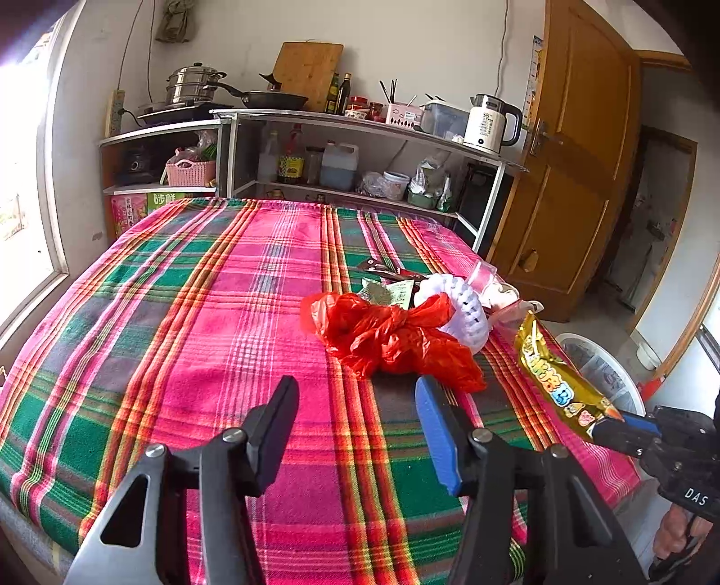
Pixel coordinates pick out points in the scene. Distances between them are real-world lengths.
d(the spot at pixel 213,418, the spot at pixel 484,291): 27.2 centimeters.
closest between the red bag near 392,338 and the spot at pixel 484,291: The red bag near 392,338.
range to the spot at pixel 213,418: 13.7 centimeters.
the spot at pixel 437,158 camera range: 98.4 centimeters.
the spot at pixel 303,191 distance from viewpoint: 118.8 centimeters.
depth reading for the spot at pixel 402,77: 94.8 centimeters.
